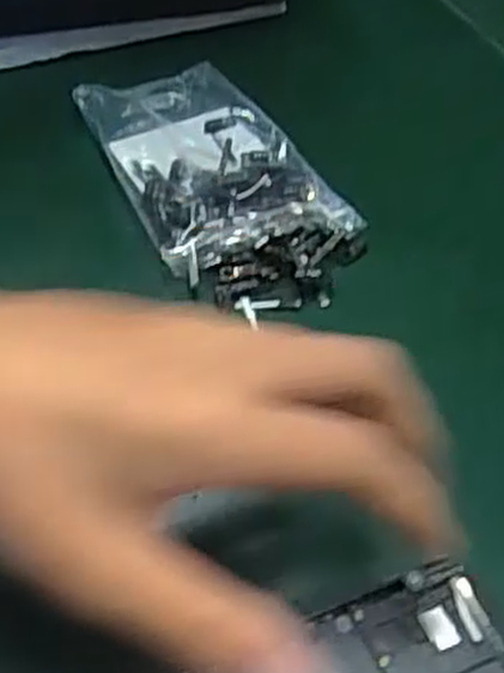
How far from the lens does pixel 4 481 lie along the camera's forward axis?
22.6 centimetres

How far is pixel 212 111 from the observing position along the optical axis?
48.1cm

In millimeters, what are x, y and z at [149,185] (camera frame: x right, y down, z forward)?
(-51, -74, 437)

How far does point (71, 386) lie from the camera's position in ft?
0.762

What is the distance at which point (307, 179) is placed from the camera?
433 millimetres

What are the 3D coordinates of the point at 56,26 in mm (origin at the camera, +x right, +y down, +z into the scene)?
(-109, -173, 494)

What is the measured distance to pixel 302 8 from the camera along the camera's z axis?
58.7 centimetres

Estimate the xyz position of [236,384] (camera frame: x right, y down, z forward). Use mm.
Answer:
(-5, 12, 239)

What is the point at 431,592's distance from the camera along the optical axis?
28.8 centimetres

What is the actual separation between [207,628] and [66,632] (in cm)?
10.0

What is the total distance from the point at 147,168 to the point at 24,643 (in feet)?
0.768

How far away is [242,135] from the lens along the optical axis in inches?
18.30

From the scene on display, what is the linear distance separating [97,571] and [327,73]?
17.73 inches

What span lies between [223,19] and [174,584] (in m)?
0.385

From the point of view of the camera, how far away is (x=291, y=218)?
412mm

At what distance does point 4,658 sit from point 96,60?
34.8 centimetres

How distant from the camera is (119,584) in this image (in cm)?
22.6
